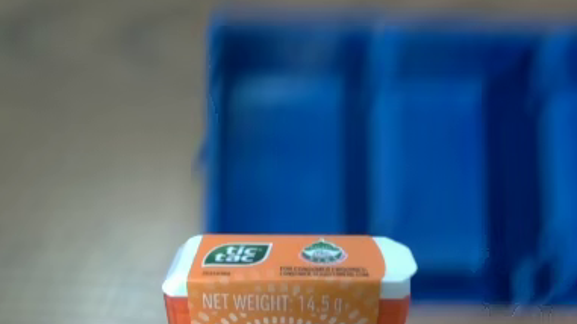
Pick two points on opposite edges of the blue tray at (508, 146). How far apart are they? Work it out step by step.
Actual size: about 17.1 cm
Opposite edges: (464, 302), (474, 23)
Apparent size = sqrt((474 - 464)^2 + (302 - 23)^2) = 279 px
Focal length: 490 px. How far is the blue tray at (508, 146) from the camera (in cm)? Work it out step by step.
Depth = focal length * actual size / apparent size = 490 * 17.1 / 279 = 30.0 cm
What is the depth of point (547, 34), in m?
0.282
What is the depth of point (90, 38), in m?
0.353
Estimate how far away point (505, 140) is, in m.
0.319
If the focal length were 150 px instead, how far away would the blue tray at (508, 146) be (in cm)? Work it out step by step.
Depth = focal length * actual size / apparent size = 150 * 17.1 / 279 = 9.2 cm
